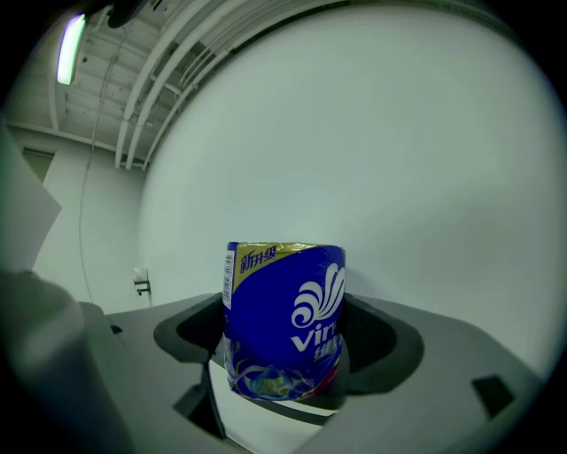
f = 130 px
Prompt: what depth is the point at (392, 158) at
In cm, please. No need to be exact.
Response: 12 cm

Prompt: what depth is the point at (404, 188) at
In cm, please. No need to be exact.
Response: 11 cm

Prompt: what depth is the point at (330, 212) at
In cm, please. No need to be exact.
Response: 15 cm

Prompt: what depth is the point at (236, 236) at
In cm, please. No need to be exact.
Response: 23 cm

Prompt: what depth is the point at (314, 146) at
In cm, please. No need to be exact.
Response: 17 cm

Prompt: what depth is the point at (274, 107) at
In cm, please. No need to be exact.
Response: 23 cm

